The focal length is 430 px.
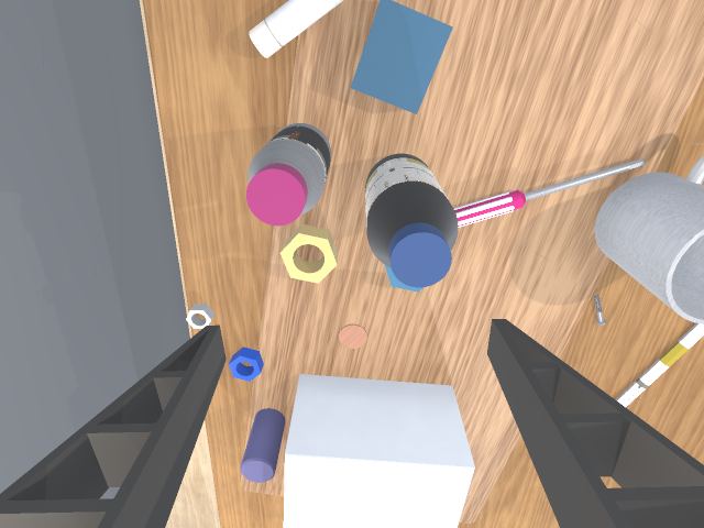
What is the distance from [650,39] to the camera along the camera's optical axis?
28.1 cm

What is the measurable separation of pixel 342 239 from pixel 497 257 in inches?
4.99

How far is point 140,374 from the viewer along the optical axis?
3.184 ft

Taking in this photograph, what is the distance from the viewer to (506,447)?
44.3cm

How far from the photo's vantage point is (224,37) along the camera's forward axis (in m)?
0.286

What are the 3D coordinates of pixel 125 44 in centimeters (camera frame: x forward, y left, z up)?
(85.3, 44.6, 43.3)

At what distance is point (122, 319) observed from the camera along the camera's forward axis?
2.904 ft

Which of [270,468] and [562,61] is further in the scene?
[270,468]

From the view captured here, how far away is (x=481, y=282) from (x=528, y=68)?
0.533ft

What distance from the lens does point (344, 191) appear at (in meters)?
0.329

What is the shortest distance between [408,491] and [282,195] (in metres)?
0.257

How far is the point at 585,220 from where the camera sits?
33.5 cm

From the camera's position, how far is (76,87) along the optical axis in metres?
0.709

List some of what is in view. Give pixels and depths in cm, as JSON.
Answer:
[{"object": "nut", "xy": [306, 266], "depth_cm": 34.6}, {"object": "coin", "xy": [352, 336], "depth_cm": 38.4}, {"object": "block", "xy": [400, 55], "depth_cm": 26.1}, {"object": "screwdriver", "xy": [520, 198], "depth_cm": 31.5}, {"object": "bottle", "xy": [409, 220], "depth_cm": 22.2}]

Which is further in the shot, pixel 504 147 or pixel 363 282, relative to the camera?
pixel 363 282

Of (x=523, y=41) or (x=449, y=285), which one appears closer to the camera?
(x=523, y=41)

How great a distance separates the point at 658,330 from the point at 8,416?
0.788 m

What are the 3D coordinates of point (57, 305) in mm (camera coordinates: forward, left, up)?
(687, 467, -66)
